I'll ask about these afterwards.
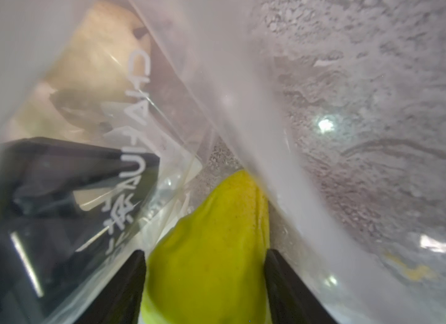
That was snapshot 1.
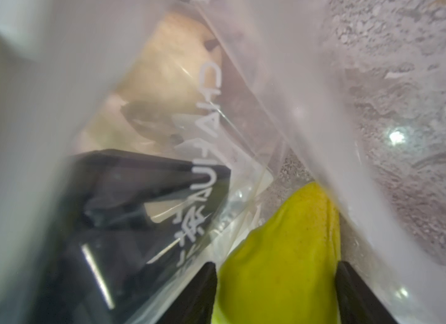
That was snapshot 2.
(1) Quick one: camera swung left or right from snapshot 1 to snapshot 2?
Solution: left
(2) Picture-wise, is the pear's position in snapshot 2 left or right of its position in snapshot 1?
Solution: right
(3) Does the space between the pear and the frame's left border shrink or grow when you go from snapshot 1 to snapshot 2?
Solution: grow
